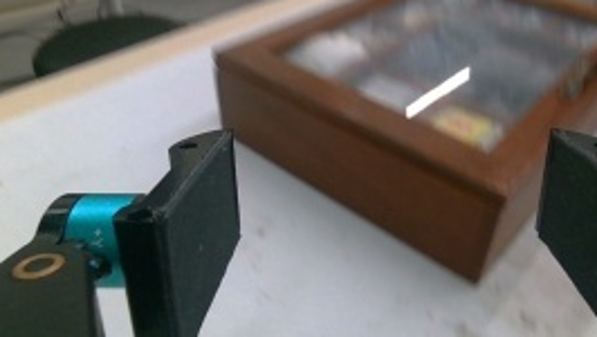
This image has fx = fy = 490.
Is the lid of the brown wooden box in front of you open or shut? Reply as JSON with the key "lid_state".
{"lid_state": "shut"}
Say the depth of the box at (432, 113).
The box at (432, 113) has a depth from the camera of 254 millimeters.
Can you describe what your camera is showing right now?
My black gripper jaws are in front of a white tabletop holding a reddish-brown wooden box with a clear, glass-like top and assorted items inside, with a blurry dark round object in the background.
